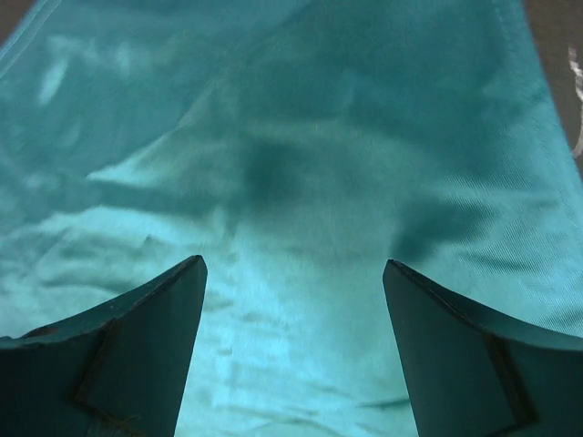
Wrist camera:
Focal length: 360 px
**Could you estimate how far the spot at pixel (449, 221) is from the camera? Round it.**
14 centimeters

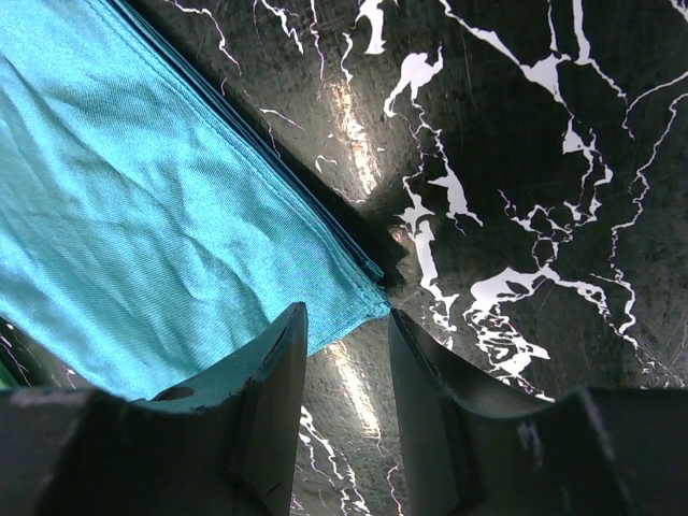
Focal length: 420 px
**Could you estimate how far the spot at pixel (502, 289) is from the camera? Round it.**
15 centimeters

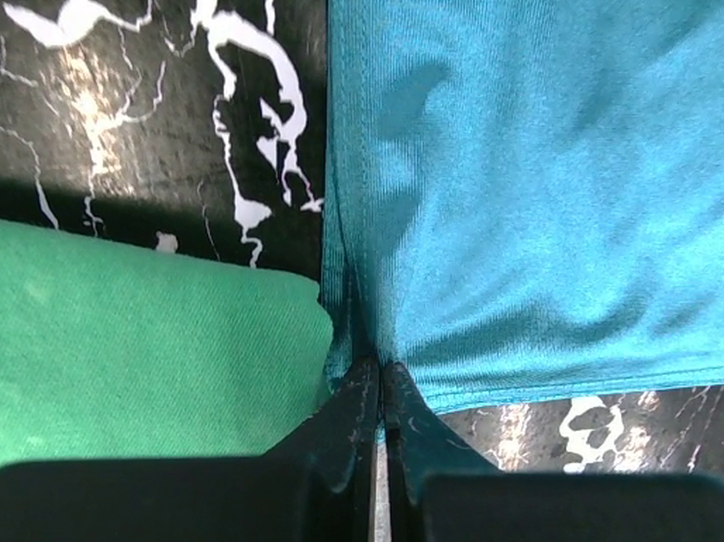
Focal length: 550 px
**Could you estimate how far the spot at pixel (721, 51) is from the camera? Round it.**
13 centimeters

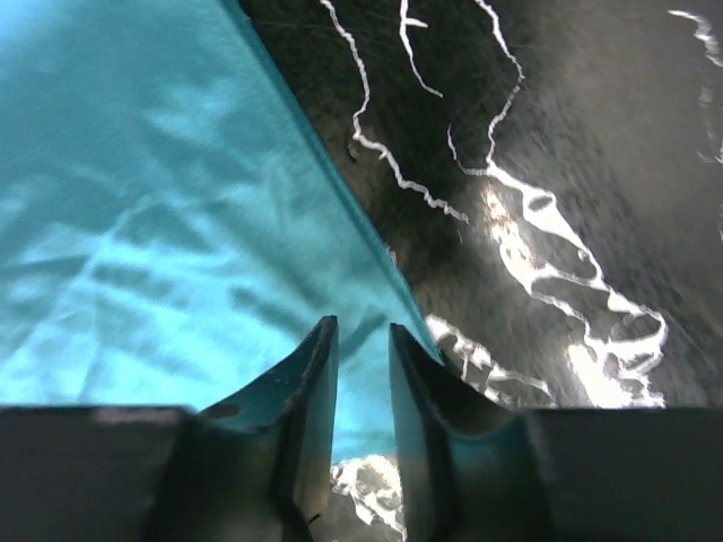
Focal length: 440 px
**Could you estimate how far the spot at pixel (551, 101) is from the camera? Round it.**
12 centimeters

